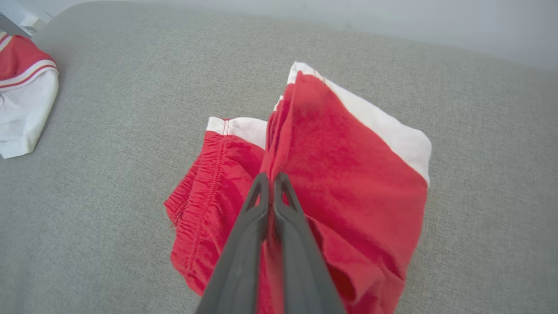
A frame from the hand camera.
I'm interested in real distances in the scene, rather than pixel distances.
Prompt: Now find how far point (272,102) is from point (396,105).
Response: about 127 millimeters

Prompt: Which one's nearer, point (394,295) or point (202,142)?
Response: point (394,295)

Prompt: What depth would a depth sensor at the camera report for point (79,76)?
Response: about 282 millimeters

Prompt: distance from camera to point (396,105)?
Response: about 214 millimeters

